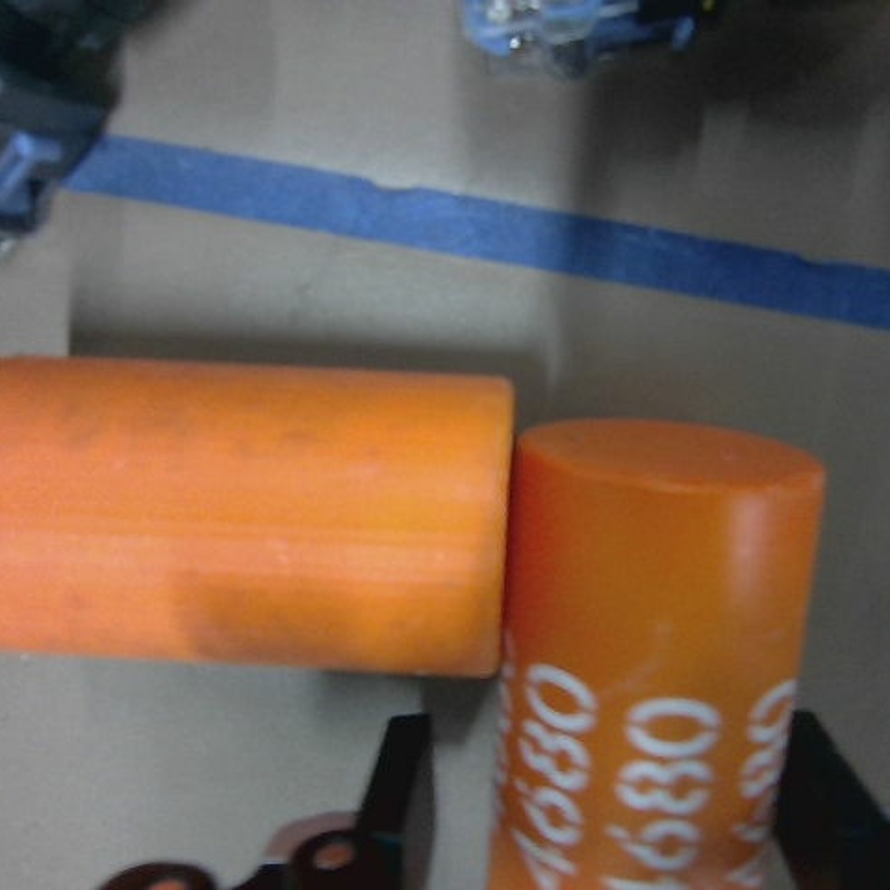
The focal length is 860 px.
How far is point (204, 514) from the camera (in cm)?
11.5
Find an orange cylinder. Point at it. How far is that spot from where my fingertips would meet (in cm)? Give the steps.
Where the fingertips would meet: pixel (596, 756), depth ~ 16.0 cm
Orange cylinder: pixel (662, 538), depth ~ 10.6 cm
Ahead = object depth - fingertip depth = 10.6 - 16.0 = -5.4 cm
Right of the fingertips ~ 0.4 cm
Down from the fingertips ~ -4.6 cm
Distance = sqrt(ahead**2 + right**2 + down**2) = sqrt((-5.4)**2 + 0.4**2 + (-4.6)**2) = 7.1 cm
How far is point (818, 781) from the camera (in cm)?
13.1
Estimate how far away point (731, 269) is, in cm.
15.0
